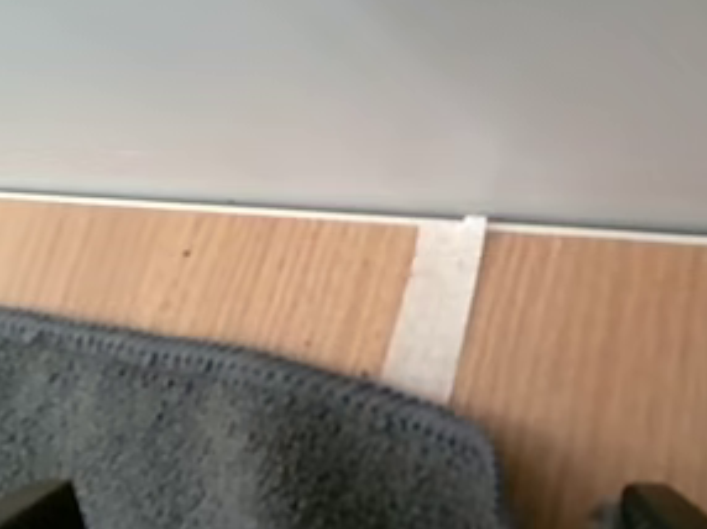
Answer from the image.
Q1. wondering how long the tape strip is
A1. Around 2.7 cm

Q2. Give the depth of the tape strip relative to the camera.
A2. Around 14.7 cm

